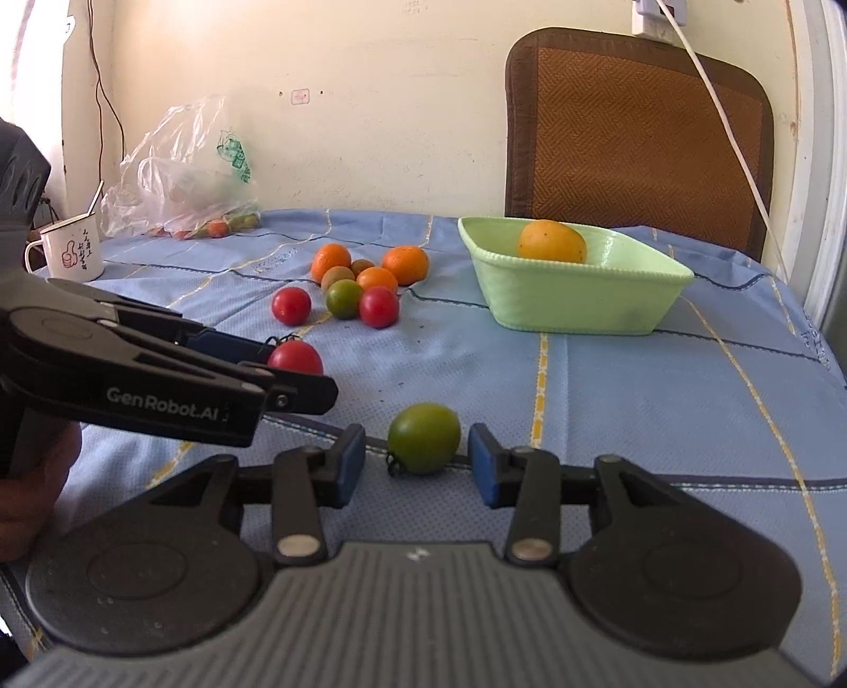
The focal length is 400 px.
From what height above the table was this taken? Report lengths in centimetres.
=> approximately 12.5 centimetres
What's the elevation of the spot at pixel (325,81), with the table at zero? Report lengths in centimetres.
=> approximately 22.4 centimetres
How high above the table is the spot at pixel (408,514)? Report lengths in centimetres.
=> approximately 0.0 centimetres
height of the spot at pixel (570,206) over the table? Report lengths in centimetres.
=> approximately 4.8 centimetres
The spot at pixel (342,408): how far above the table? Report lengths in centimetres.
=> approximately 0.0 centimetres
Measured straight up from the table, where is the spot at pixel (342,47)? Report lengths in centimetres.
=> approximately 27.6 centimetres
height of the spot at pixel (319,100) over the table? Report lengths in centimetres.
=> approximately 19.2 centimetres
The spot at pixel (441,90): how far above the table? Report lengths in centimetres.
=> approximately 19.4 centimetres
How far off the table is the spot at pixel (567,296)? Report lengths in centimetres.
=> approximately 3.2 centimetres
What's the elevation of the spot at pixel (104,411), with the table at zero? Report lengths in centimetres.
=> approximately 6.9 centimetres
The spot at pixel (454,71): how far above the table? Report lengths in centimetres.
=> approximately 22.4 centimetres
